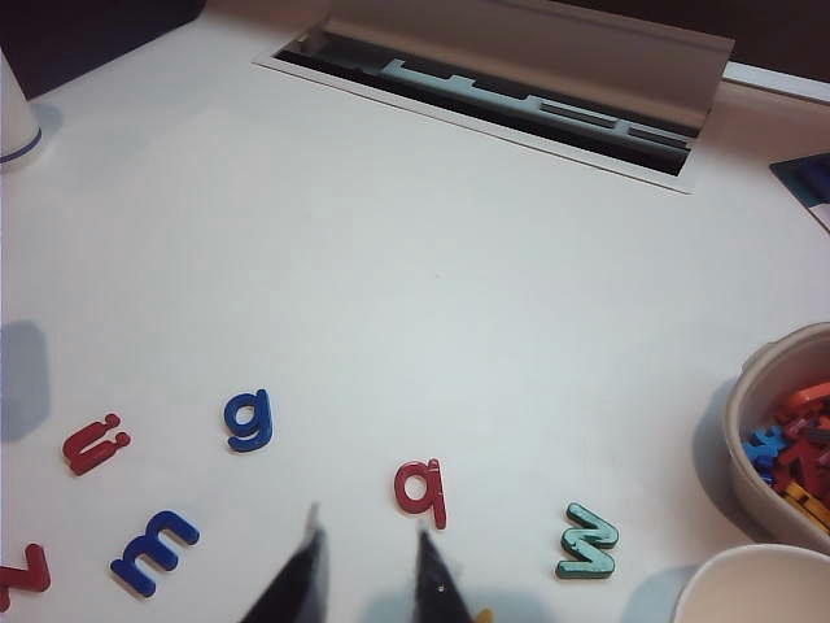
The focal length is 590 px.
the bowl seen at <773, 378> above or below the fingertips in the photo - Above
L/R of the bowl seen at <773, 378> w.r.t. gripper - Right
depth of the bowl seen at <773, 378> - 275 mm
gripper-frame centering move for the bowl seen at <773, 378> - Right by 168 mm and down by 89 mm
